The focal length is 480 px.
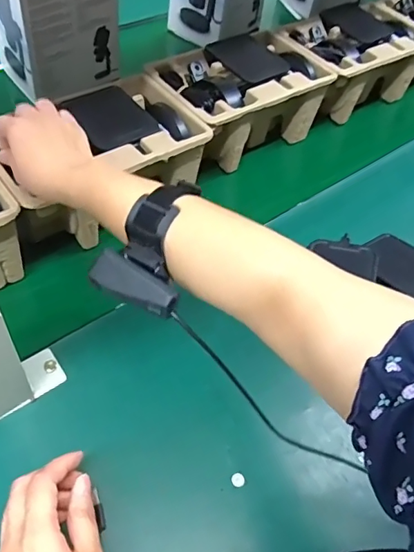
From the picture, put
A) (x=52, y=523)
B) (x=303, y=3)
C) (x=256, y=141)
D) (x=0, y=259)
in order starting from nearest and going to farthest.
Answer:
(x=52, y=523)
(x=0, y=259)
(x=256, y=141)
(x=303, y=3)

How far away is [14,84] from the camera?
0.729 meters

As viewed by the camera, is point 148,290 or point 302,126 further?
point 302,126

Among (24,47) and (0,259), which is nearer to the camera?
(0,259)

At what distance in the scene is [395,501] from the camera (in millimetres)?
238

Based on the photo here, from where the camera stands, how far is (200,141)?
535mm

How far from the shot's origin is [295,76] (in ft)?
2.109

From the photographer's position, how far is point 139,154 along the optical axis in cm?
50.2

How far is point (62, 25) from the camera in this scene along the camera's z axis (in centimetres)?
64.5

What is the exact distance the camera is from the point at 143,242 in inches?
14.56

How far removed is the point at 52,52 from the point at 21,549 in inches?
23.86

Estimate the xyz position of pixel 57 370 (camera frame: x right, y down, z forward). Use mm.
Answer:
(-141, 89, 455)

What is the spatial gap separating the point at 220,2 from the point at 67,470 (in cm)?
74.7

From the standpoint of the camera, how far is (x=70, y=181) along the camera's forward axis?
0.382 metres

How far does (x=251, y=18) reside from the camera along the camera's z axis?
0.889 meters

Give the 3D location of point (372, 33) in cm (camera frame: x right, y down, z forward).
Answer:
(26.1, -38.1, 74.9)

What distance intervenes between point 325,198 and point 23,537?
2.070 feet

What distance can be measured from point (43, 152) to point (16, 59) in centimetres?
38.1

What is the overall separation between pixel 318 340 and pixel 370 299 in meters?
0.042

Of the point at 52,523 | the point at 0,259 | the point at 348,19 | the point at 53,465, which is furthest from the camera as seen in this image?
the point at 348,19

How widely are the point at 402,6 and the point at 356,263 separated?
1.855ft

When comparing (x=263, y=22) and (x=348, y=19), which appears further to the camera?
(x=263, y=22)

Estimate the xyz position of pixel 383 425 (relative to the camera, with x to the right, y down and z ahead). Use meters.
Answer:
(0.085, 0.072, 0.236)
